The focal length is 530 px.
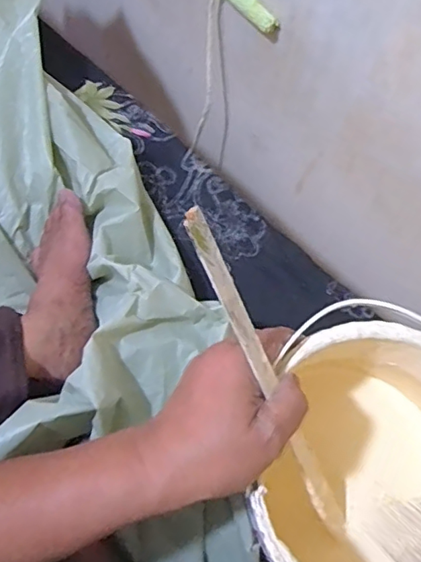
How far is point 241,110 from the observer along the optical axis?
0.890 m

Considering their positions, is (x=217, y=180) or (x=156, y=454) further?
(x=217, y=180)

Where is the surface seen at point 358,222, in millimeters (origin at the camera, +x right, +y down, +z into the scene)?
(224, -92, 839)

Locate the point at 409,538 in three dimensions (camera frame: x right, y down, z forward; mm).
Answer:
(111, 142, 335)

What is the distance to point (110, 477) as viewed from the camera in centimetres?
32.0

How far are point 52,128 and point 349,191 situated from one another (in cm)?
45.3

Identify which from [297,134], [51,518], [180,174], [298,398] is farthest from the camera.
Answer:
[297,134]

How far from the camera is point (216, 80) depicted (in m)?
0.864

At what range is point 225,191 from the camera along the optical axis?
658 millimetres

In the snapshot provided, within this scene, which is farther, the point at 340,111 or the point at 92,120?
the point at 340,111

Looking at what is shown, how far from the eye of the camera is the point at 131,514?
317 mm

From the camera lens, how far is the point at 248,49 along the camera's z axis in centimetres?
78.3

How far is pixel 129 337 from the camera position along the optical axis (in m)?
0.483

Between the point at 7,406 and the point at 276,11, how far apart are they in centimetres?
57.2

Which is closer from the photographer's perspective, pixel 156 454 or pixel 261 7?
pixel 156 454

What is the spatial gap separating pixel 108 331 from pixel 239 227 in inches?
9.28

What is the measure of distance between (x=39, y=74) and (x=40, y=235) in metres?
0.190

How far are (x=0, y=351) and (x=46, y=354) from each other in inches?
1.71

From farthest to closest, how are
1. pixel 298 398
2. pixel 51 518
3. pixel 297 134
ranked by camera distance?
pixel 297 134, pixel 298 398, pixel 51 518

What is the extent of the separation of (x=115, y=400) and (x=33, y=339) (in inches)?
4.38

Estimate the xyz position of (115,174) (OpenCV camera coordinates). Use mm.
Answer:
(-106, -119, 574)

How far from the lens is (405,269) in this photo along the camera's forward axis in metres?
0.813

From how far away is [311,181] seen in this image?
0.862m
